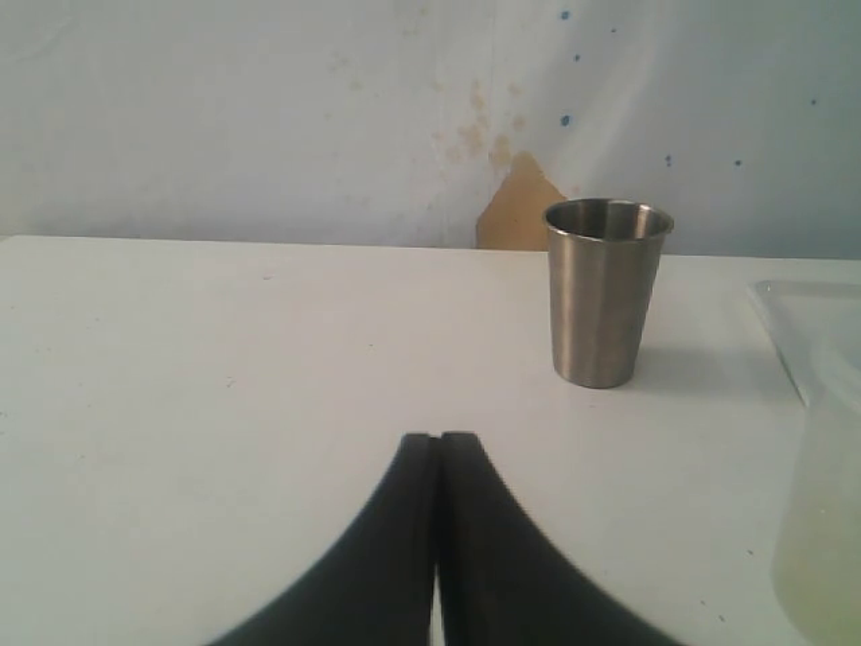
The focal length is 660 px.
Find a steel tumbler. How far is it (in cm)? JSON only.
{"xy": [606, 288], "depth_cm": 43.8}
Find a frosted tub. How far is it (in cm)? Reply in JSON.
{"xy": [824, 540], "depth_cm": 27.9}
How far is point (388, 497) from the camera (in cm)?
9.1
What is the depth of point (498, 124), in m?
0.698
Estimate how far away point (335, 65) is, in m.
0.684
